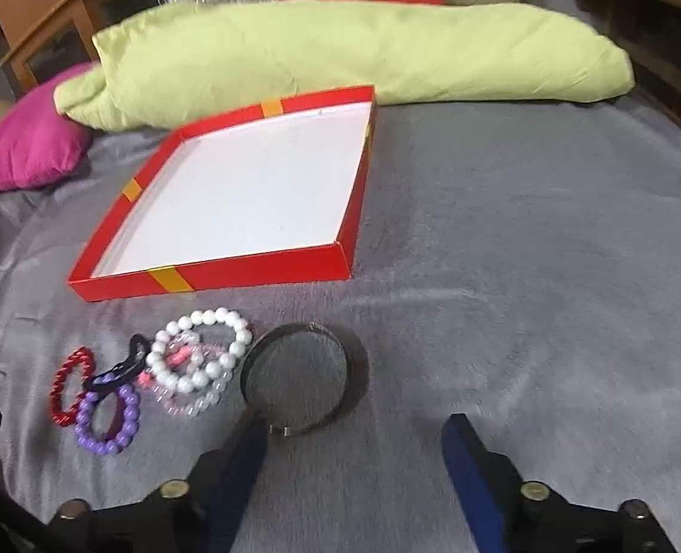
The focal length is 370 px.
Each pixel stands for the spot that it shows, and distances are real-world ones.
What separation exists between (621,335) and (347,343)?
6.26 inches

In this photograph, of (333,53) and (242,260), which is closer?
(242,260)

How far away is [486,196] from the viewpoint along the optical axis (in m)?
0.260

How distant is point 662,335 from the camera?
0.508 ft

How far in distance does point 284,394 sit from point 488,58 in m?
0.387

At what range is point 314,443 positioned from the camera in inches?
6.51

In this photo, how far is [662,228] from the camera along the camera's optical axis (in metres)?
0.206

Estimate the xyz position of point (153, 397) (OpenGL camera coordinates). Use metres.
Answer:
(-0.119, -0.073, -0.203)

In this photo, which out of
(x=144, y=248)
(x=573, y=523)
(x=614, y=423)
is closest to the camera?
(x=573, y=523)

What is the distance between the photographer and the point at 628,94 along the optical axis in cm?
34.2

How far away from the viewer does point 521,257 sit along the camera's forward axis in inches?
8.40

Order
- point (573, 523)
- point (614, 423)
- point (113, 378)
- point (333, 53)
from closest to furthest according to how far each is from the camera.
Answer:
1. point (573, 523)
2. point (614, 423)
3. point (113, 378)
4. point (333, 53)

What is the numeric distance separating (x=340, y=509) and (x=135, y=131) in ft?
2.086

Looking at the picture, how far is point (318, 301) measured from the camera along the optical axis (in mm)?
221

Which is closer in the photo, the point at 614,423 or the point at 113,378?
the point at 614,423

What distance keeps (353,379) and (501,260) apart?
118 millimetres

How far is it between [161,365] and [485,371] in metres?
0.182

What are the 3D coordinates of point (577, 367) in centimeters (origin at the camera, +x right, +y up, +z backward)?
(12.2, -4.3, -15.8)

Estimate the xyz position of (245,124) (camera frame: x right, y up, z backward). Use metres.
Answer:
(-0.118, 0.193, -0.426)

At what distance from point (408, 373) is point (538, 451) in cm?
7.6

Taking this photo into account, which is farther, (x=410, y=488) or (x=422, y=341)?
(x=422, y=341)

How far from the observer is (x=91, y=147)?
1.873 ft

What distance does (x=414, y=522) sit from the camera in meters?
0.132
